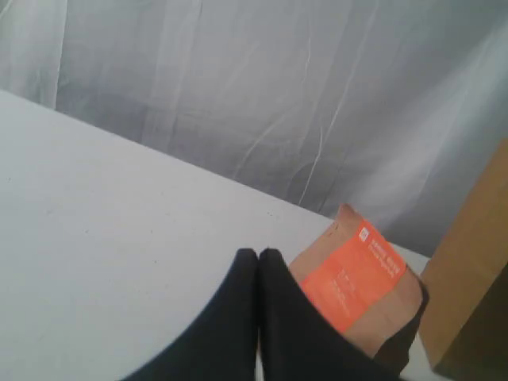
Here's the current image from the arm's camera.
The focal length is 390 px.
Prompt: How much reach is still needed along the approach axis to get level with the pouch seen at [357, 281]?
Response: 173 mm.

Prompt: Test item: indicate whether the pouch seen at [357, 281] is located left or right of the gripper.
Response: Right.

